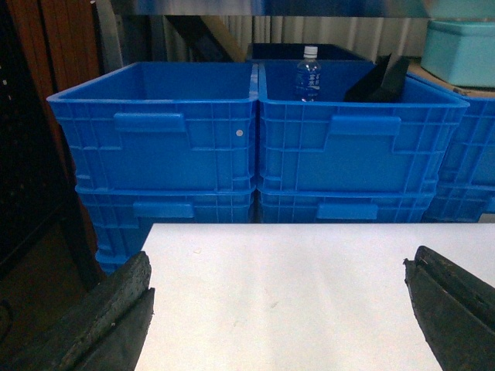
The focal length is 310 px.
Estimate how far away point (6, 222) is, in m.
0.769
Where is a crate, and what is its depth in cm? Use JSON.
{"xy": [153, 125], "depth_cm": 45.8}
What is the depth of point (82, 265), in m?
1.109
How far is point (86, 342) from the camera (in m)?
0.066
